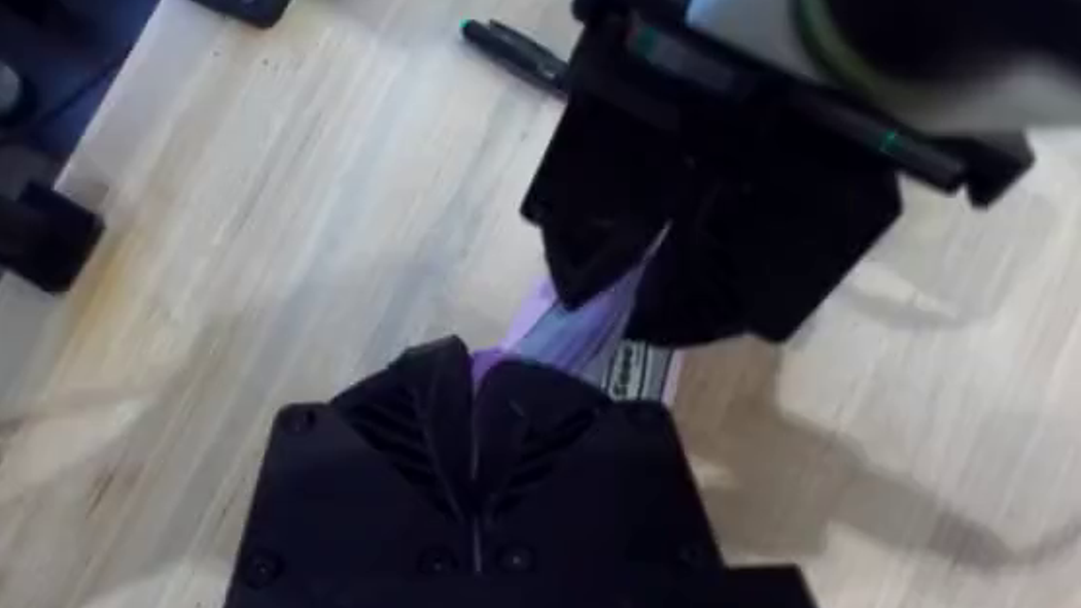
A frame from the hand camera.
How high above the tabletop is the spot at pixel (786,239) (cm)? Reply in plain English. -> Relative to the tabletop, the height of the spot at pixel (786,239) is 13.4 cm.
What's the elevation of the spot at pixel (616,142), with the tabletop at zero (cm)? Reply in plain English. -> Relative to the tabletop, the height of the spot at pixel (616,142) is 14.4 cm.
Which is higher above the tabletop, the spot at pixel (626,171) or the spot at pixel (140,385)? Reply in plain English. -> The one that's higher is the spot at pixel (626,171).
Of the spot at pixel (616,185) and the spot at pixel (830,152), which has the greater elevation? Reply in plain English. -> The one that's higher is the spot at pixel (830,152).
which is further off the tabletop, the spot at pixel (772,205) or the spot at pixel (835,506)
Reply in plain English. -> Of the spot at pixel (772,205) and the spot at pixel (835,506), the spot at pixel (772,205) is higher.
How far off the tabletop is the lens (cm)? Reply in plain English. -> The lens's height over the tabletop is 32.7 cm.
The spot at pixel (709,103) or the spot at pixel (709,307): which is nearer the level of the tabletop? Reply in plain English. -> Of the spot at pixel (709,103) and the spot at pixel (709,307), the spot at pixel (709,307) is lower.
